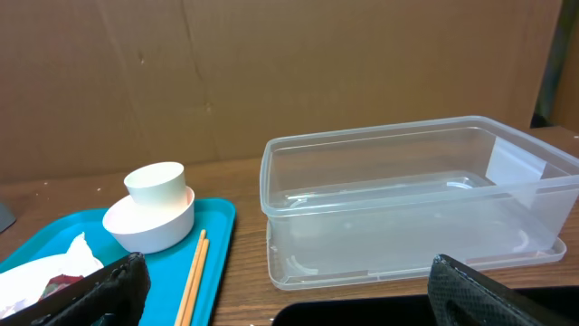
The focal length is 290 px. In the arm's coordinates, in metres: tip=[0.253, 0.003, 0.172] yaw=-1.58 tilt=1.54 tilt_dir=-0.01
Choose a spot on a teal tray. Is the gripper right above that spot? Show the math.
Teal tray: pixel (169, 262)
Going straight down, the gripper lands: below the image
Offset right in the image ≈ -0.172 m
Offset up in the image ≈ 0.204 m
Image right, in the arm's axes = (cos(yaw), sin(yaw)) = (cos(-1.58), sin(-1.58)) = (-0.009, -1.000)
Image up, in the arm's axes = (-sin(yaw), cos(yaw)) = (1.000, -0.009)
Move = offset right × image right + offset up × image up = -0.172 × (-0.009, -1.000) + 0.204 × (1.000, -0.009) = (0.206, 0.170) m
New position = tip + move = (0.253, 0.003) + (0.206, 0.170) = (0.459, 0.173) m
Distance to move = √(0.206² + 0.170²) = 0.267 m
Lined up (within 0.02 m)? 0.267 ≥ 0.02, so no
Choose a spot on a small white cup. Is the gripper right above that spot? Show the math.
Small white cup: pixel (154, 182)
Going straight down, the gripper lands: below the image
Offset right in the image ≈ -0.197 m
Offset up in the image ≈ 0.276 m
Image right, in the arm's axes = (cos(yaw), sin(yaw)) = (cos(-1.58), sin(-1.58)) = (-0.009, -1.000)
Image up, in the arm's axes = (-sin(yaw), cos(yaw)) = (1.000, -0.009)
Move = offset right × image right + offset up × image up = -0.197 × (-0.009, -1.000) + 0.276 × (1.000, -0.009) = (0.278, 0.195) m
New position = tip + move = (0.253, 0.003) + (0.278, 0.195) = (0.531, 0.198) m
Distance to move = √(0.278² + 0.195²) = 0.340 m
Lined up (within 0.02 m)? 0.340 ≥ 0.02, so no
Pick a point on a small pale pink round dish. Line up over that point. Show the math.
Small pale pink round dish: pixel (147, 232)
Going straight down, the gripper lands: below the image
Offset right in the image ≈ -0.187 m
Offset up in the image ≈ 0.210 m
Image right, in the arm's axes = (cos(yaw), sin(yaw)) = (cos(-1.58), sin(-1.58)) = (-0.009, -1.000)
Image up, in the arm's axes = (-sin(yaw), cos(yaw)) = (1.000, -0.009)
Move = offset right × image right + offset up × image up = -0.187 × (-0.009, -1.000) + 0.210 × (1.000, -0.009) = (0.212, 0.185) m
New position = tip + move = (0.253, 0.003) + (0.212, 0.185) = (0.465, 0.188) m
Distance to move = √(0.212² + 0.185²) = 0.281 m
Lined up to begin with (within 0.02 m)? 0.281 ≥ 0.02, so no
